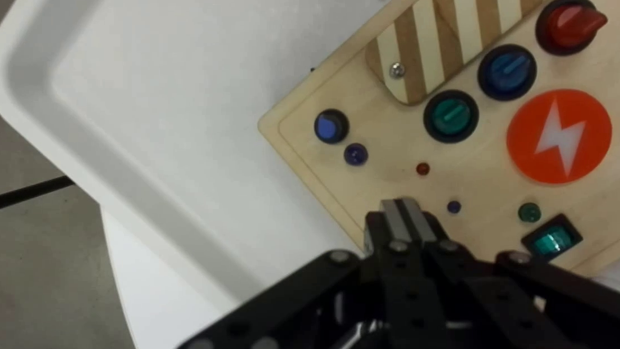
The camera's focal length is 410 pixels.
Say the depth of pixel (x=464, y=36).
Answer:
Roughly 15.9 cm from the viewpoint.
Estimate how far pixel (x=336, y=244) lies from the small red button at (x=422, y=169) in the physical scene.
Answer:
roughly 7.5 cm
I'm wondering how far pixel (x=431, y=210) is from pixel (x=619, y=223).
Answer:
7.5 cm or so.
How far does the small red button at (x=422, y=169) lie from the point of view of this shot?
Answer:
The camera is 17.4 cm from the small red button at (x=422, y=169).
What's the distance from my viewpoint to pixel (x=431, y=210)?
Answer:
I'd estimate 17.7 cm.
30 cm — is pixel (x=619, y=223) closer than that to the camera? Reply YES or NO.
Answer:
YES
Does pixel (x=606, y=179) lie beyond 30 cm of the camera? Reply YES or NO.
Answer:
NO
